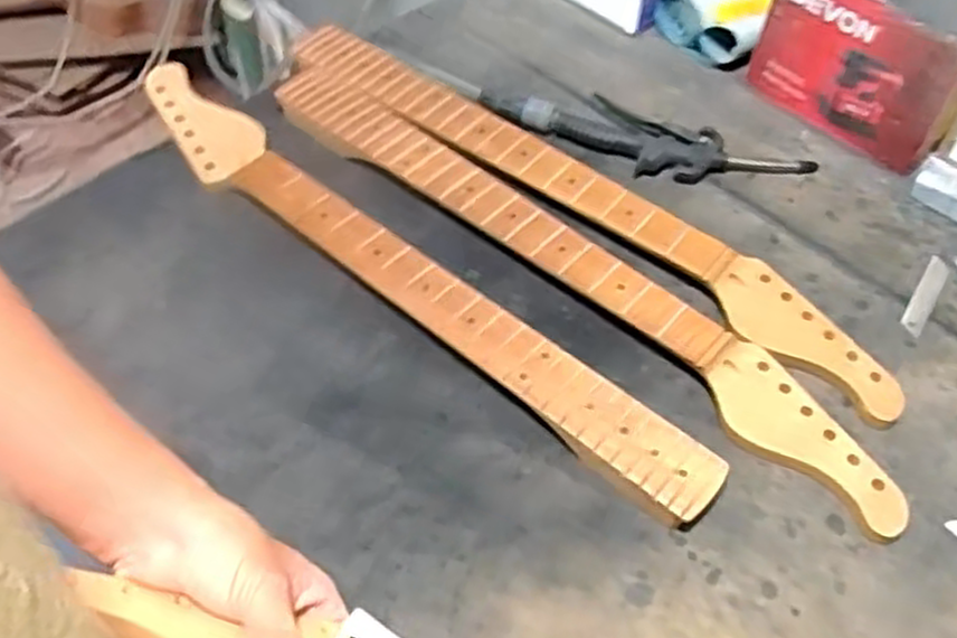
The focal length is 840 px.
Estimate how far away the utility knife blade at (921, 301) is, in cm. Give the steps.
Edges: (943, 259), (908, 332)
Actual span ≈ 7.1 cm
Apparent span = √((943 − 908)² + (332 − 259)²) = 81 px
Distance from the camera = focal length × actual span / apparent span = 840 × 7.1 / 81 = 73.6 cm
